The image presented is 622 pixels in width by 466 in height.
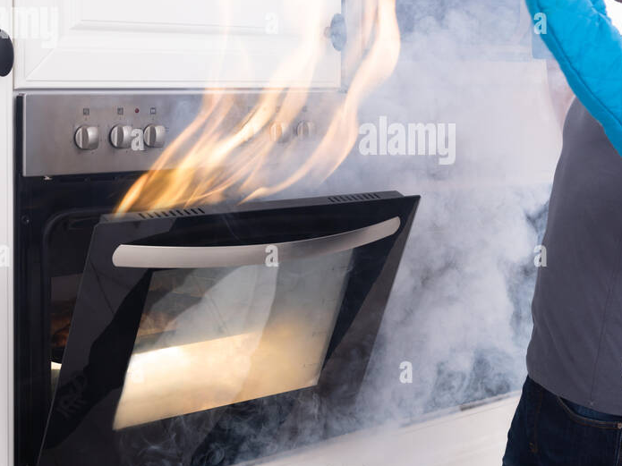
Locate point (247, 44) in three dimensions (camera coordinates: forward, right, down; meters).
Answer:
(1.39, -0.09, -0.27)

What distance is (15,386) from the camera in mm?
1277

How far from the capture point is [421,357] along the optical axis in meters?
1.64

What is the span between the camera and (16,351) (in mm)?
1271

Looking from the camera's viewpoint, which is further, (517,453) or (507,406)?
(507,406)

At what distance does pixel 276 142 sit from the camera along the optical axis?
142cm

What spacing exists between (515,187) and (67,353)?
87cm

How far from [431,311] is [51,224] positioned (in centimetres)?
68

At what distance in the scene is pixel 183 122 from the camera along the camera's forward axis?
1.34m

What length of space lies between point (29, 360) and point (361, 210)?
19.2 inches

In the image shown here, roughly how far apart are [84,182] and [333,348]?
1.59 ft

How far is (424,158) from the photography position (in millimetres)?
1607

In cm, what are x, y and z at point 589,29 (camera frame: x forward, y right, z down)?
(115, 34, -25)

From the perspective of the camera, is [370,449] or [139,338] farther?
[370,449]

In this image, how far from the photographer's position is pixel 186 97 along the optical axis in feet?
4.39

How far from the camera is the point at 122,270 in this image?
1231 millimetres

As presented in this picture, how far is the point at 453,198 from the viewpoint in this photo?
165 cm

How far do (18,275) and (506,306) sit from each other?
2.85 feet

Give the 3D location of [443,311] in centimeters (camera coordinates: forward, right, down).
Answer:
(166, 23, 14)

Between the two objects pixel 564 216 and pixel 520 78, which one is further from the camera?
pixel 520 78

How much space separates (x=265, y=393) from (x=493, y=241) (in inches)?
20.2
